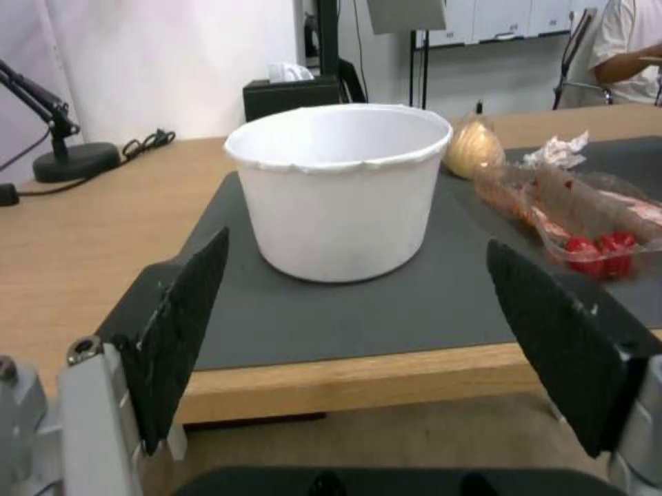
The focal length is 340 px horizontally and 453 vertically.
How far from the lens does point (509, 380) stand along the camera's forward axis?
24.2 centimetres

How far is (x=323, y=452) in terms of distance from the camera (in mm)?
1071

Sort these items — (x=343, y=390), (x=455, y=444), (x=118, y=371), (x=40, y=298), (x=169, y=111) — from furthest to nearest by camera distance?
(x=455, y=444) → (x=169, y=111) → (x=40, y=298) → (x=343, y=390) → (x=118, y=371)

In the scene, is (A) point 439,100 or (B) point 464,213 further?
(A) point 439,100

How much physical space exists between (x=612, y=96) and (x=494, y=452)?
149.2 centimetres

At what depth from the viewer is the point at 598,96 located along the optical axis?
1.707 metres

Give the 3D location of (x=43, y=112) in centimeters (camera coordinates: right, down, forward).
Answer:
(-53.0, -19.2, 61.2)

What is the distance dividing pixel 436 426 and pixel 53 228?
3.583 ft

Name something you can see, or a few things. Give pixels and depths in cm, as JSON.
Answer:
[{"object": "white bowl", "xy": [338, 190], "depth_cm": 27.2}]

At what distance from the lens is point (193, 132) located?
833 mm

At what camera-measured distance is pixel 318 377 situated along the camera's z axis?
23.9 centimetres

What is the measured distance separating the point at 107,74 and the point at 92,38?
0.204 ft

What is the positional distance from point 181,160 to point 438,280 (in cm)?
57.6

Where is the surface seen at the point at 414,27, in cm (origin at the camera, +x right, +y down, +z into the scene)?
(44.9, -90.1, 179.0)

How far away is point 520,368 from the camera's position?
23.9 cm

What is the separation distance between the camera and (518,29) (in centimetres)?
268.9

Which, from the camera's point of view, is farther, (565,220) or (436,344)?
(565,220)

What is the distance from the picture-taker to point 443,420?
3.720ft
